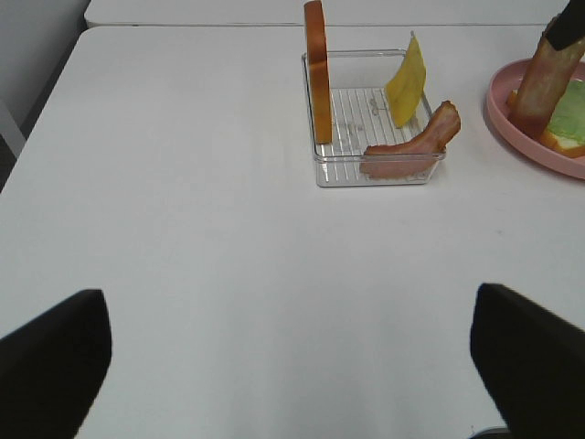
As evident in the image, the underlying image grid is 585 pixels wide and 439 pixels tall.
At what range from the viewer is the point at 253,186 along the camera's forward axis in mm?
482

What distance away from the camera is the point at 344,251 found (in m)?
0.430

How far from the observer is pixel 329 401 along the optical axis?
0.342 metres

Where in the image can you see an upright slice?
(317, 73)

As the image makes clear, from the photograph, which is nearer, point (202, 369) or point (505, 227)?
point (202, 369)

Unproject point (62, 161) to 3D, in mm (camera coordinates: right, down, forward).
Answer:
(-251, -42, 501)

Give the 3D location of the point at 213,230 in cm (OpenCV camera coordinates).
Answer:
(-7.6, 3.0, 44.4)

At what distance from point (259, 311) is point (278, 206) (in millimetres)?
119

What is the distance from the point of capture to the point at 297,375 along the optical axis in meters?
0.354

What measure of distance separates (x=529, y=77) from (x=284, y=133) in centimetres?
27.7

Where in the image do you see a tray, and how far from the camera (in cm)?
(380,173), 47.3 cm

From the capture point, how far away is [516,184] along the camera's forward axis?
491 mm

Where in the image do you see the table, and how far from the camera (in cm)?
(202, 228), 44.5 cm

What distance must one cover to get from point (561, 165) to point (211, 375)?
1.342ft

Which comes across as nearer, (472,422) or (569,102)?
(472,422)

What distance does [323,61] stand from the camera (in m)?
0.449

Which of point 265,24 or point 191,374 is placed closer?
point 191,374

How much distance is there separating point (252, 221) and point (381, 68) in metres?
0.282

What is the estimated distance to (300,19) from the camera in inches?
27.79

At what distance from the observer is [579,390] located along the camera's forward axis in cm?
8.1
